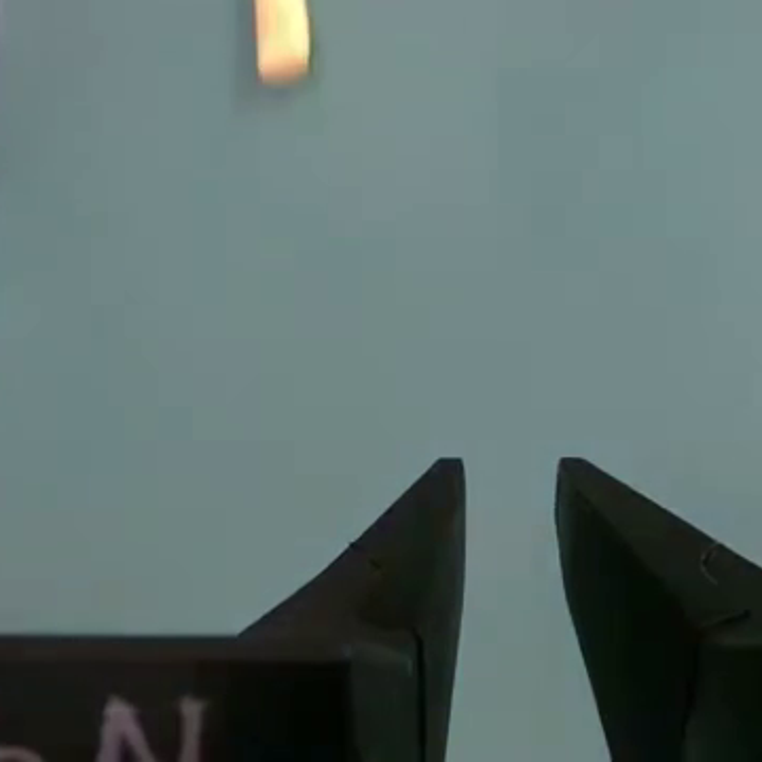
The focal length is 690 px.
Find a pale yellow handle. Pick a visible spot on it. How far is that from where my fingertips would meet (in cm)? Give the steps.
Where the fingertips would meet: pixel (523, 499), depth ≈ 10.9 cm
Pale yellow handle: pixel (278, 34), depth ≈ 25.8 cm
Forward = object depth − fingertip depth = 25.8 − 10.9 = 14.9 cm
Right of the fingertips ≈ -7.8 cm
Down from the fingertips ≈ -15.0 cm
Distance = √(forward² + right² + down²) = √(14.9² + (-7.8)² + (-15.0)²) = 22.5 cm
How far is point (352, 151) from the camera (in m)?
0.249
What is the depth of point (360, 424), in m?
0.223
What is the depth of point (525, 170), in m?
0.235
